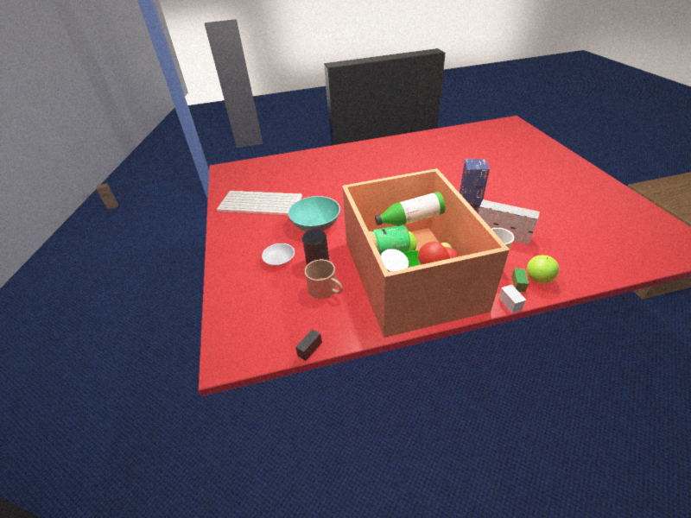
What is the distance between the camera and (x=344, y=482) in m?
1.52

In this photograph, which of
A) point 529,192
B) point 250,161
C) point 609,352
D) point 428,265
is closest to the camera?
point 428,265

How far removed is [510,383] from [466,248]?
1.05 m

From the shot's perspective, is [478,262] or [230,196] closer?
[478,262]

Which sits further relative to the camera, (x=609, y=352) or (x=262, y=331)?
(x=609, y=352)

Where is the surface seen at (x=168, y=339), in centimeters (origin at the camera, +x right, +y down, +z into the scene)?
(-96.8, 44.2, 209.5)

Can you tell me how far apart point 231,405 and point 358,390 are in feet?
1.95

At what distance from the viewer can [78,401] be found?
1849 mm

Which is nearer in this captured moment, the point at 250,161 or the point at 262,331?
the point at 262,331

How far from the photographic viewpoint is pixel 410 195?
119.6cm

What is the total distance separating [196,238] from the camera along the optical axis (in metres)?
2.76

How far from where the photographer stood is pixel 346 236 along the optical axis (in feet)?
4.04

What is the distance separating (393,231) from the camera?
1.07 metres

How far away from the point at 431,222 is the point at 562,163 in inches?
28.97

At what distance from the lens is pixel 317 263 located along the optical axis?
3.644 feet

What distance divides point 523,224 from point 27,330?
2648mm

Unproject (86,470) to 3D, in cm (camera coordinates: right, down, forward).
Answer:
(-108.6, 89.0, 160.5)

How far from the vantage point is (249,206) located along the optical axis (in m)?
1.44

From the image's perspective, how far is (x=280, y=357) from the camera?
0.95 m

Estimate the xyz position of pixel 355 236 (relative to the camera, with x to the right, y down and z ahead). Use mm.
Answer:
(28, -65, 1082)

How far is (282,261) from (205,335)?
1.083 feet

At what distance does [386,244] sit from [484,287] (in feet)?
0.91

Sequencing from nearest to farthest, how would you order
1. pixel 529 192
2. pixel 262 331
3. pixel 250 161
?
pixel 262 331 → pixel 529 192 → pixel 250 161
